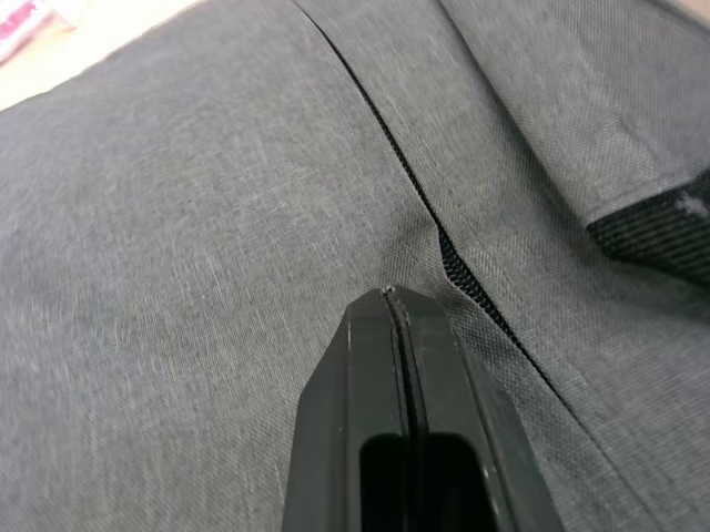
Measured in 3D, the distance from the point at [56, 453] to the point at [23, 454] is 0.7 centimetres.
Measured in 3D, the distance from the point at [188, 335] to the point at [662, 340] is 9.8 centimetres.
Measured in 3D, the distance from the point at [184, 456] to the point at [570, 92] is 11.0 centimetres.
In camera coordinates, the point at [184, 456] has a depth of 8.8 centimetres.
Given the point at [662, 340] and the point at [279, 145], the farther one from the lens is the point at [279, 145].
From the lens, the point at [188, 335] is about 9.9 centimetres away.
